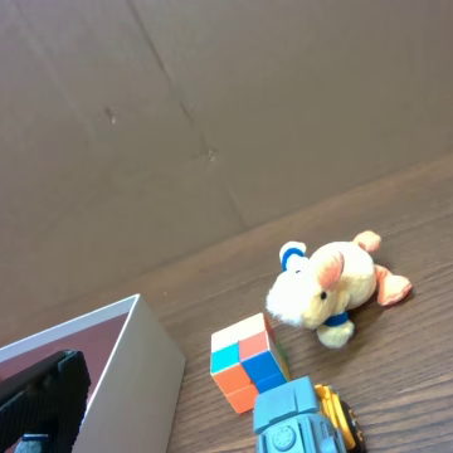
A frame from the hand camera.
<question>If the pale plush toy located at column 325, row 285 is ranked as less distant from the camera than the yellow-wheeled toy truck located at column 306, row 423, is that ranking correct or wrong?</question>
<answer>wrong</answer>
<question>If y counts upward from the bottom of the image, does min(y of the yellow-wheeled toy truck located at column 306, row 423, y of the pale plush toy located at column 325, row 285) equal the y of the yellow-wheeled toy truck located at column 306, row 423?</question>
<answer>yes</answer>
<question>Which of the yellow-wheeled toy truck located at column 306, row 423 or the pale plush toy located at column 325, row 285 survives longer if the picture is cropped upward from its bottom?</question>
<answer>the pale plush toy</answer>
